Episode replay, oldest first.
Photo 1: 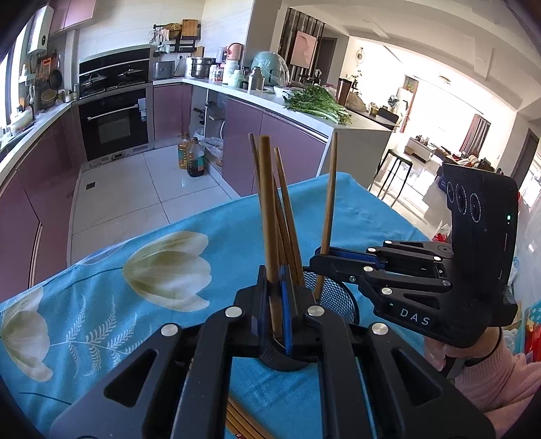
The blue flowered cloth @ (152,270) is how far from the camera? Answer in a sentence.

The camera is 0.24 meters from the blue flowered cloth @ (152,270).

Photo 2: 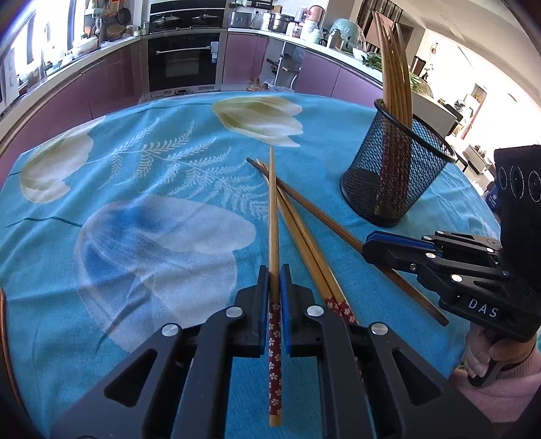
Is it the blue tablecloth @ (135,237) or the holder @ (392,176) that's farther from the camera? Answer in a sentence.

The holder is deeper.

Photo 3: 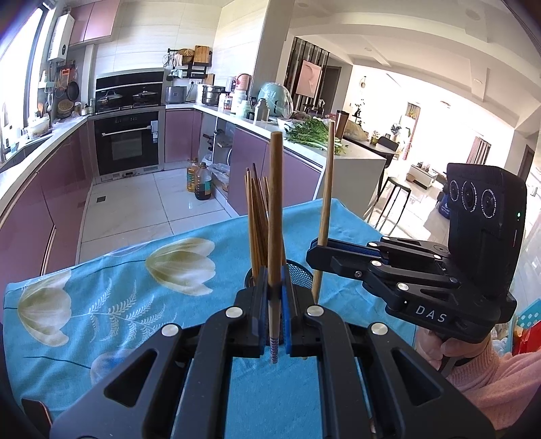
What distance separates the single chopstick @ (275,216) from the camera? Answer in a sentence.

It's 0.10 meters away.

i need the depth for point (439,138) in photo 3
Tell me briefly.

Depth: 3.89 meters.

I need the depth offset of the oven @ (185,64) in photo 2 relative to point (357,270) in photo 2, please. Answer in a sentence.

It's 1.43 meters farther away.

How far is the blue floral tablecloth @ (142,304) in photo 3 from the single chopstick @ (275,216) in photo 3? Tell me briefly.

About 0.28 meters, straight-line.

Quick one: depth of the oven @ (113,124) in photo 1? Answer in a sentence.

That's 1.48 meters.

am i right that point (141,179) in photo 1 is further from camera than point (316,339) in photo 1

yes

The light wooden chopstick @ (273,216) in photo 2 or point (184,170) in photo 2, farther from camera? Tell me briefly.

Looks like point (184,170) in photo 2.

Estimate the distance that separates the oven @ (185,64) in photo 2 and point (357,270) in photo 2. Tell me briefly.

About 2.39 meters apart.

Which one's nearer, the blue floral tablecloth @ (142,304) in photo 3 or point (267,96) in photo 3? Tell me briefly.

Should be the blue floral tablecloth @ (142,304) in photo 3.

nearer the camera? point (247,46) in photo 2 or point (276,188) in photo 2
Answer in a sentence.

That would be point (276,188) in photo 2.

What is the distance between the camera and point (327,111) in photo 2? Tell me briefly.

0.30 meters from the camera.

